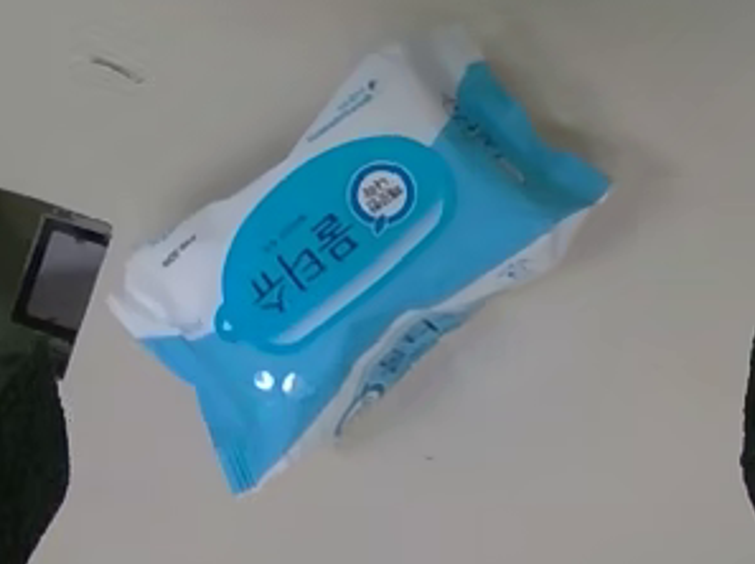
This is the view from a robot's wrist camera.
How wide should I open the fingers to get around the blue-and-white wet wipes pack in inches?
Answer:
3.0 inches.
Could you tell me how long the blue-and-white wet wipes pack is in the real world in inches?
Answer:
5.4 inches.
